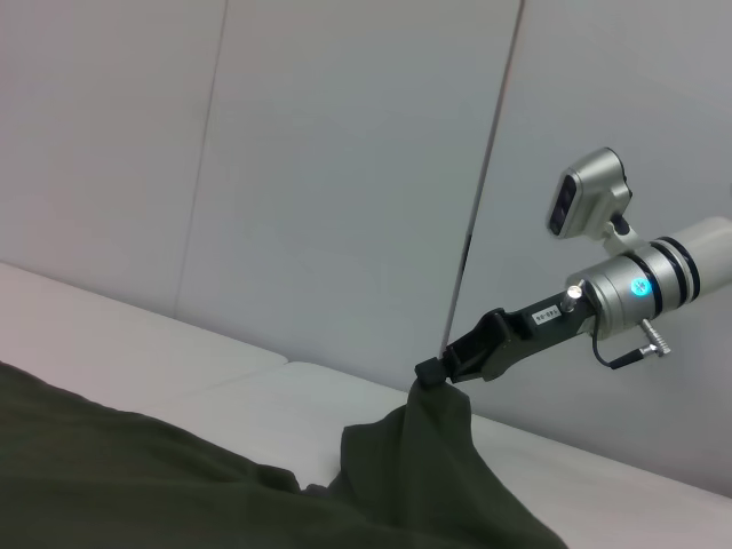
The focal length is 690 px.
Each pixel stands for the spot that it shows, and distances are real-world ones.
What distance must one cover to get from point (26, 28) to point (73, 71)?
4.19 inches

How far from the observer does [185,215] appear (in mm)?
962

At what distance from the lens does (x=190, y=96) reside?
37.31 inches

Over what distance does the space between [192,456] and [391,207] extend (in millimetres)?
432

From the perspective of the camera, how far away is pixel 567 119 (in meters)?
0.77

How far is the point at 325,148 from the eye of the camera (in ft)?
2.90

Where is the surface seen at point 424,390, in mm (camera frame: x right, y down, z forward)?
(54, 91, 570)

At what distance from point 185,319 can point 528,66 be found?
21.84 inches

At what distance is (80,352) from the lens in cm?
73.9

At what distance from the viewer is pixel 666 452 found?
0.76m

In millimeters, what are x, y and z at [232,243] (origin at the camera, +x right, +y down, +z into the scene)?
(-169, -49, 939)

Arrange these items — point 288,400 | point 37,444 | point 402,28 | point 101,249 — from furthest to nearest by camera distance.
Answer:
point 101,249
point 402,28
point 288,400
point 37,444

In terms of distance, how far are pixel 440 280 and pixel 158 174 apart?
1.400 ft

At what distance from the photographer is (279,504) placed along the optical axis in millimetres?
456

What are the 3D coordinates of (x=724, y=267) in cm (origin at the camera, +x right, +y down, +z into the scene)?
(28.8, -1.0, 55.3)

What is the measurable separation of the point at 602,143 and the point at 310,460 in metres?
0.46

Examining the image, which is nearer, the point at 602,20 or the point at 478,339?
the point at 478,339

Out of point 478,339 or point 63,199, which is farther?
point 63,199

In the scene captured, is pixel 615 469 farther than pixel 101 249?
No

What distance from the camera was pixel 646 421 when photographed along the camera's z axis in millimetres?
761

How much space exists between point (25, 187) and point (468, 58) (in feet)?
2.22

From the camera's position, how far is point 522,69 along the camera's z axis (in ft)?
2.58

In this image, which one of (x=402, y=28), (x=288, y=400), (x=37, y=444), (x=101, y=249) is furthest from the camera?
(x=101, y=249)
